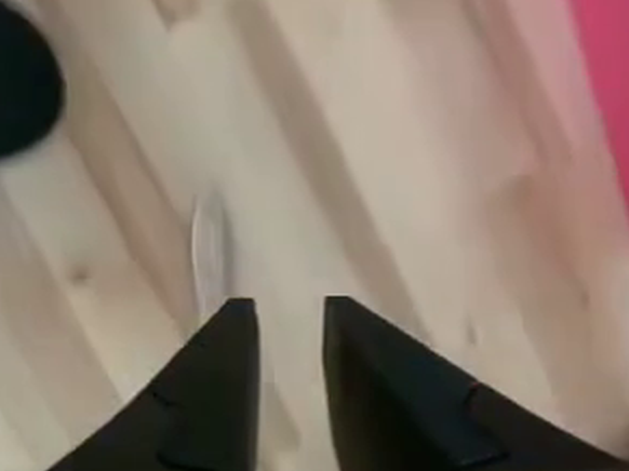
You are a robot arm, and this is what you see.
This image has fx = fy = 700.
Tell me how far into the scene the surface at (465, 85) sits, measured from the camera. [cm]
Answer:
32.0 cm
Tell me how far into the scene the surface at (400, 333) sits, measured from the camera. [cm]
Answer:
9.2 cm
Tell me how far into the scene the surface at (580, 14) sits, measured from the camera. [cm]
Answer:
33.2 cm
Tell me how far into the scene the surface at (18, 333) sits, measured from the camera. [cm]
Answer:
27.3 cm
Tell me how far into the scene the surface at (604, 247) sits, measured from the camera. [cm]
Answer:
34.8 cm
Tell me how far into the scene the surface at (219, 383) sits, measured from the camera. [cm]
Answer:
7.6 cm
